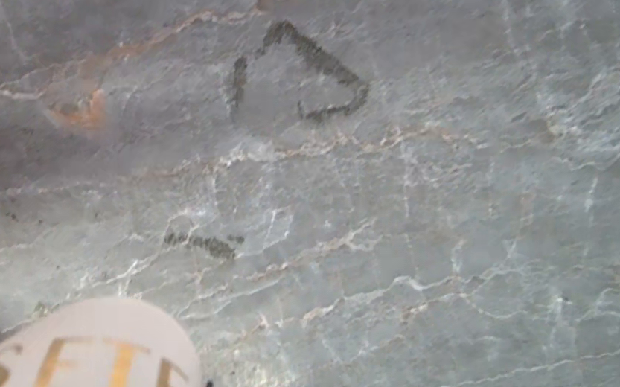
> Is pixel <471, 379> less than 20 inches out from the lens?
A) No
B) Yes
B
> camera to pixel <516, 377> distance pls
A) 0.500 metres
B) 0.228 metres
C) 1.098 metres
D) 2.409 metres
B
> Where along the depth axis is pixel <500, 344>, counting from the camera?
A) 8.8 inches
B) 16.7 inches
A
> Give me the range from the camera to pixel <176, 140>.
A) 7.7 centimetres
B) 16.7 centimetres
B
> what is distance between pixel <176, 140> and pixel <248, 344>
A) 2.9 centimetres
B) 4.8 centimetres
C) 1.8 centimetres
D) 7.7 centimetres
D
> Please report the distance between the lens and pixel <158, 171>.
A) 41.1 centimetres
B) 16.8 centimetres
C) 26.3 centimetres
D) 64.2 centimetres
B
